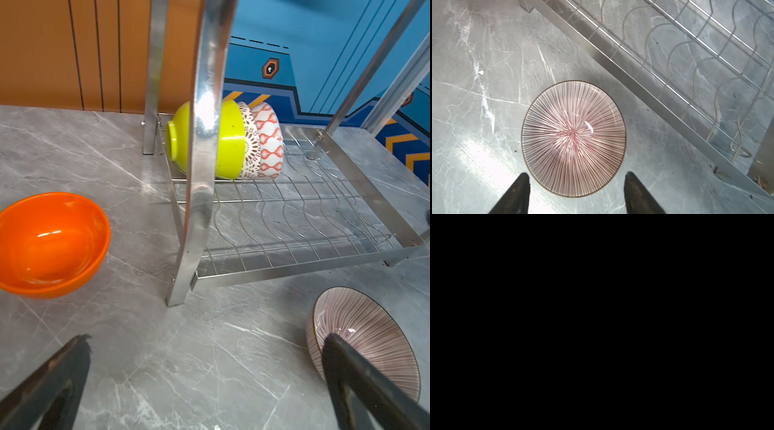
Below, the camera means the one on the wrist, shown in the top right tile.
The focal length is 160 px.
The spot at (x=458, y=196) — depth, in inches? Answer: Around 7.7in.
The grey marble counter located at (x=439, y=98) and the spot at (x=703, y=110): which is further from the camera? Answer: The spot at (x=703, y=110).
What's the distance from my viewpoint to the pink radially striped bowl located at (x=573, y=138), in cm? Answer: Around 22.6cm.
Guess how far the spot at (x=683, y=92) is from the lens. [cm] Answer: Around 28.0cm.
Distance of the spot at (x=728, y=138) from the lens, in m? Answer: Around 0.290m.
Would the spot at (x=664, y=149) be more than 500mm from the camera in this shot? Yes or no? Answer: No.
